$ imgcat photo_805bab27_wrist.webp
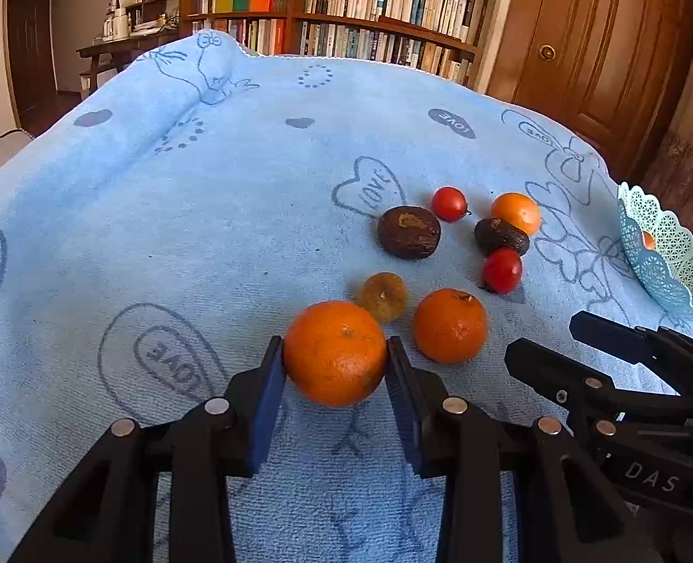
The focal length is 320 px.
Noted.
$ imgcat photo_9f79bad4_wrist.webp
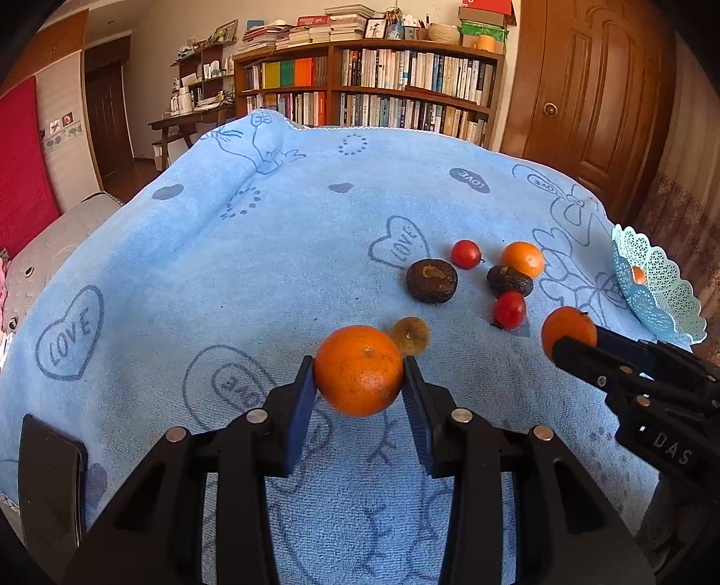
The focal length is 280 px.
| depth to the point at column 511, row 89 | 877mm |
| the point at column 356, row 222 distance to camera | 272mm |
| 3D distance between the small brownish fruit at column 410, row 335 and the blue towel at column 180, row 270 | 194mm |
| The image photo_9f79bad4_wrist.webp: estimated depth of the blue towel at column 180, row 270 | 204mm |
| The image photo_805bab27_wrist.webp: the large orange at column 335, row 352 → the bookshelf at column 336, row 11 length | 1443mm |
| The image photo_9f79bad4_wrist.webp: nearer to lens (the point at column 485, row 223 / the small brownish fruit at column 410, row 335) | the small brownish fruit at column 410, row 335 |
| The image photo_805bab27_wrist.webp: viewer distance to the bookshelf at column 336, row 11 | 987mm |
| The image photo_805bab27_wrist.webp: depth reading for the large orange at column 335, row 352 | 106mm |
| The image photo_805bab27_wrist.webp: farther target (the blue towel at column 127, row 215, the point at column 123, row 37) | the point at column 123, row 37 |
